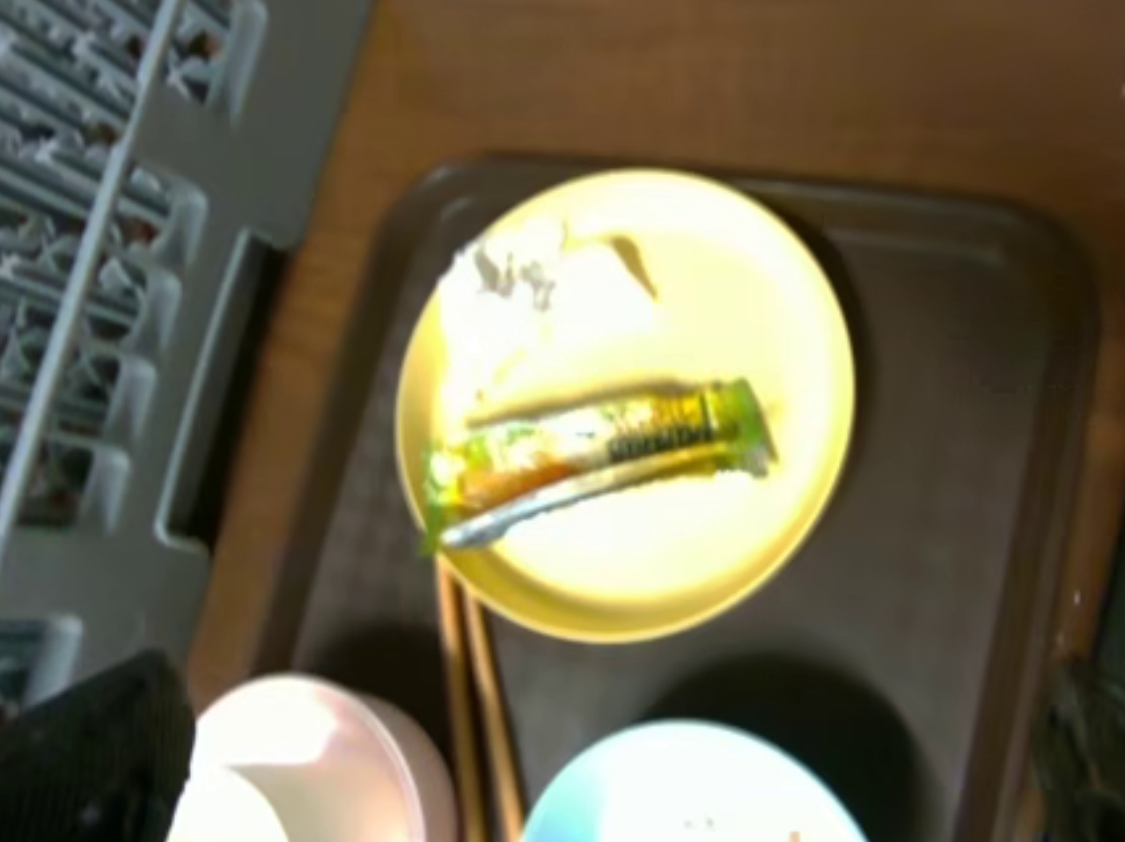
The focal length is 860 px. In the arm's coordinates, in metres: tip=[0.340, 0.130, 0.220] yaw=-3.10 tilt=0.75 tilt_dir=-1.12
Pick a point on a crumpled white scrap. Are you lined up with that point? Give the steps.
Crumpled white scrap: pixel (518, 278)
Where the gripper would land if lowered straight down: (830, 665)
Gap right in the picture ≈ -0.114 m
Gap up in the picture ≈ 0.154 m
Picture right, in the arm's axes = (cos(yaw), sin(yaw)) = (cos(-3.10), sin(-3.10)) = (-0.999, -0.042)
Picture up, in the arm's axes = (-sin(yaw), cos(yaw)) = (0.042, -0.999)
Move = gap right × picture right + gap up × picture up = -0.114 × (-0.999, -0.042) + 0.154 × (0.042, -0.999) = (0.120, -0.149) m
Goal = tip + move = (0.340, 0.130) + (0.120, -0.149) = (0.460, -0.019) m
Distance to move = √(0.120² + (-0.149)²) = 0.191 m
Lined up (within 0.02 m)? 0.191 ≥ 0.02, so no
